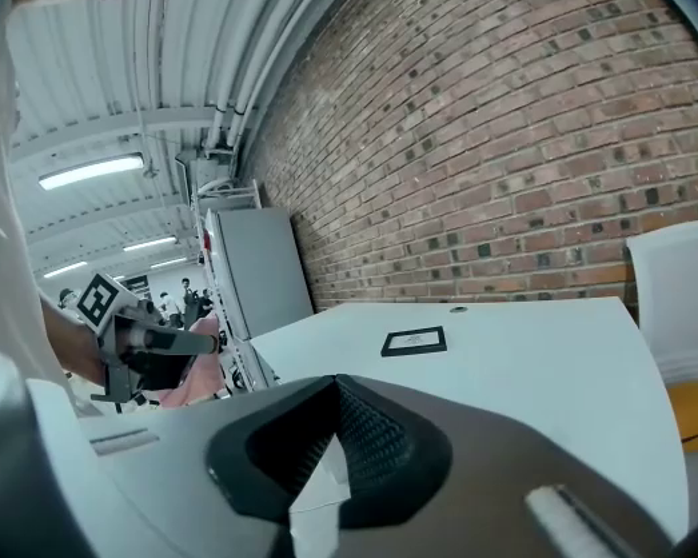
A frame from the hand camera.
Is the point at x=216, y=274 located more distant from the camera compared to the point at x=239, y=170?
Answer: No
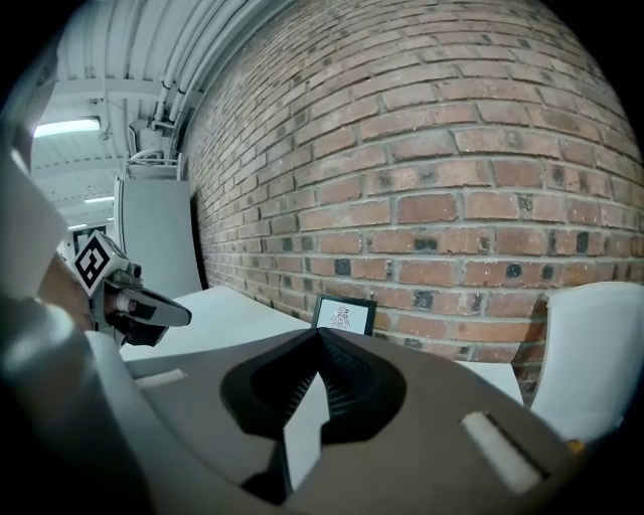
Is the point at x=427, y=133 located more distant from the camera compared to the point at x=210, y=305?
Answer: No
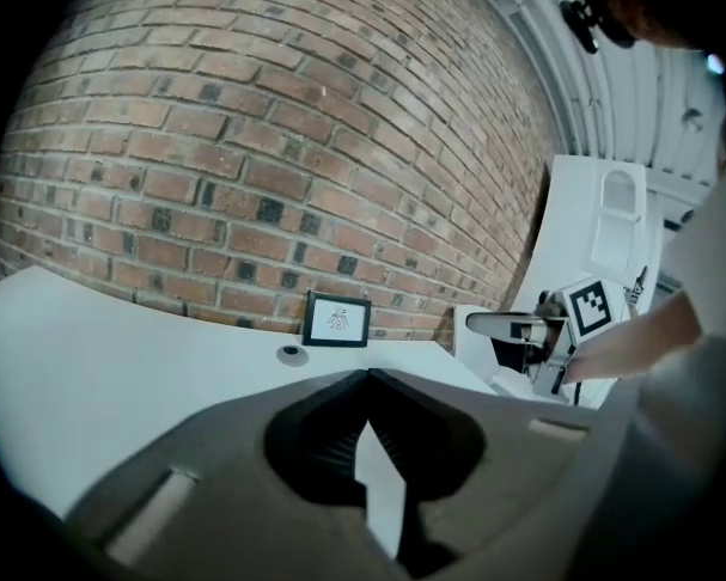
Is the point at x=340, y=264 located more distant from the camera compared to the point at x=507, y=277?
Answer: No
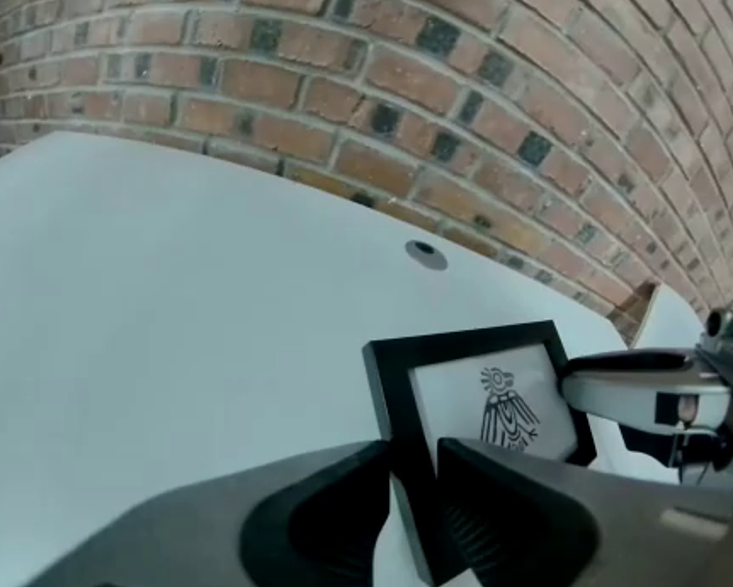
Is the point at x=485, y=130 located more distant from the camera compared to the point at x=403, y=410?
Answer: Yes
